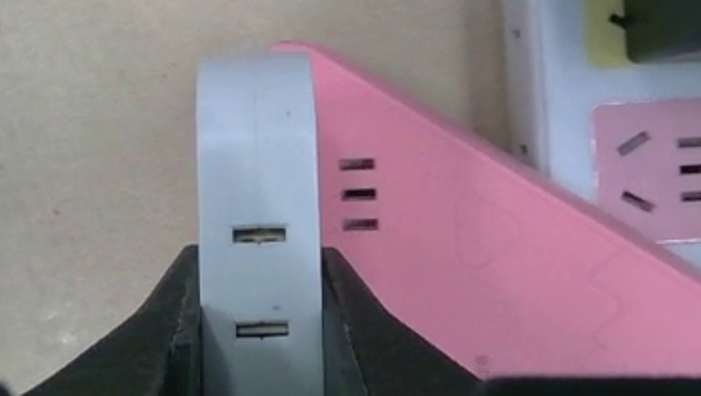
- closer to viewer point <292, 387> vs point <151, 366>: Point <151, 366>.
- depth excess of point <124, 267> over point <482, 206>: 59 mm.
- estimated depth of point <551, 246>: 167 mm.
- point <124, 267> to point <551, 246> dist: 117 mm.
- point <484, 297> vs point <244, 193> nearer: Point <244, 193>.
